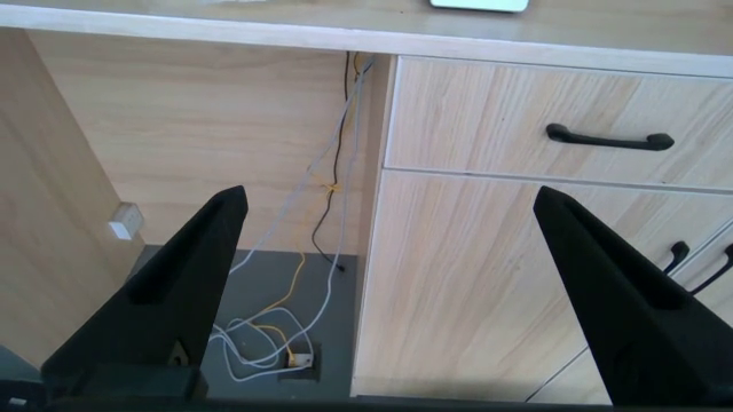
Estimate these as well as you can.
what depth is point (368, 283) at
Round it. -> 57 centimetres.
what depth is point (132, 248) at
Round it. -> 127 centimetres.
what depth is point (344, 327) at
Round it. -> 120 centimetres.
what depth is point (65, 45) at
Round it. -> 86 centimetres.
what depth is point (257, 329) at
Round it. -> 119 centimetres.
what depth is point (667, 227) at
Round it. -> 45 centimetres.
